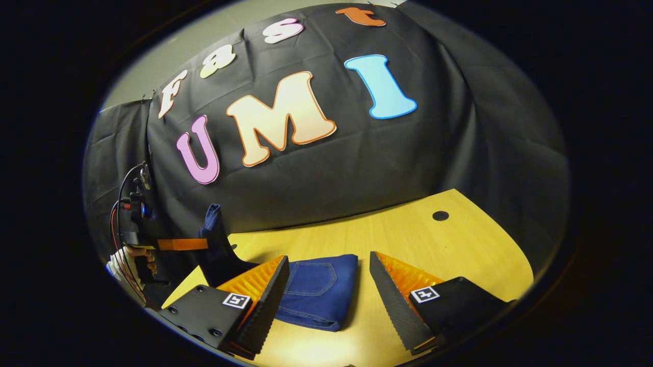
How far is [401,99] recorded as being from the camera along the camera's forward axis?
0.42 meters

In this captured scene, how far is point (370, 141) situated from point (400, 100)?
0.653ft

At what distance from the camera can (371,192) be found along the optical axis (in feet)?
1.83

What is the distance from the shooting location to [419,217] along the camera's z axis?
46.7cm

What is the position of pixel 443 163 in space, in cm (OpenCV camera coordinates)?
(44.3, -10.5, 50.6)

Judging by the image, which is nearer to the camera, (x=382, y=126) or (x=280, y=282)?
(x=280, y=282)

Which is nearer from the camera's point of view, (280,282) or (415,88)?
(280,282)

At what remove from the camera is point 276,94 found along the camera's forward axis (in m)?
0.46

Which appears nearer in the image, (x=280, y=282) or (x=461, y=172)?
(x=280, y=282)

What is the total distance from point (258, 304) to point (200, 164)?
735mm

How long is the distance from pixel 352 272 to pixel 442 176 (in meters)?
0.52

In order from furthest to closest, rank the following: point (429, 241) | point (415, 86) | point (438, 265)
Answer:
1. point (415, 86)
2. point (429, 241)
3. point (438, 265)

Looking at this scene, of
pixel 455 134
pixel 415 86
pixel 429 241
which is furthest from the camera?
pixel 455 134

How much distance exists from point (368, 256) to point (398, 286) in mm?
340

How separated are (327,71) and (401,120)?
317mm

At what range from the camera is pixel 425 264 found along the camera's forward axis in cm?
28.4

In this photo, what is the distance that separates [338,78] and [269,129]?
30.7cm

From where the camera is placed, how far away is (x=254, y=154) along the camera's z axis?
528 mm

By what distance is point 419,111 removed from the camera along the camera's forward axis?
0.43 metres

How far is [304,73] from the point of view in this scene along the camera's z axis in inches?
17.02

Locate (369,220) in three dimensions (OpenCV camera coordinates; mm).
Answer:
(148, 132, 556)

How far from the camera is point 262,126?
496mm

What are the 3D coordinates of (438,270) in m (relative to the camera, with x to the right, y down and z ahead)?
(0.241, 0.205, 0.249)
